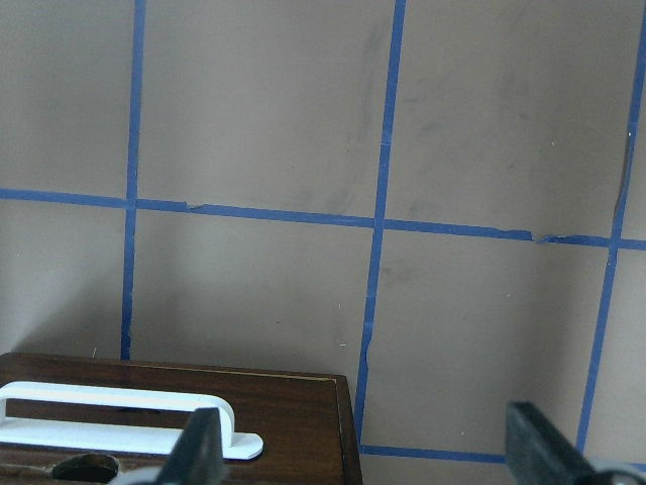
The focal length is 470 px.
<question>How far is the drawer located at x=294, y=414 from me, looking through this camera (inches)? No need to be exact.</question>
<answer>Approximately 15 inches.</answer>
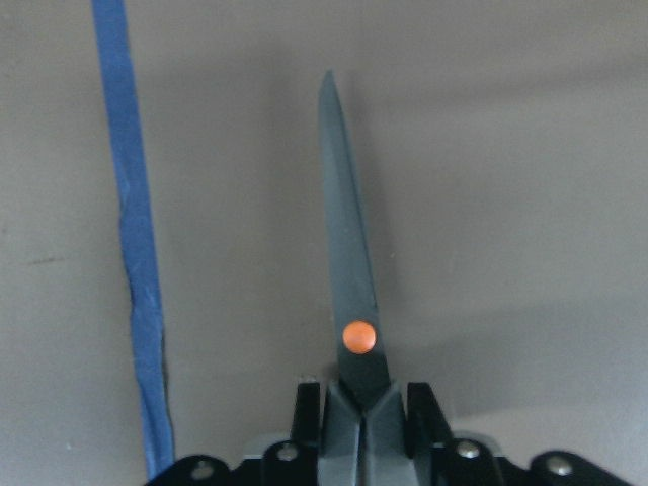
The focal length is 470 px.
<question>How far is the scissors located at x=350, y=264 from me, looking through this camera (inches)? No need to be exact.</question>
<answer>Approximately 6 inches.</answer>
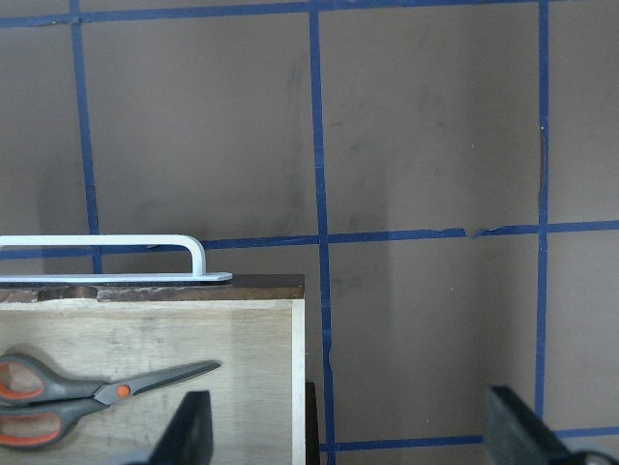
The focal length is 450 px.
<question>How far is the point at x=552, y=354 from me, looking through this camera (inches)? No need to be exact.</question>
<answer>Approximately 20 inches.</answer>
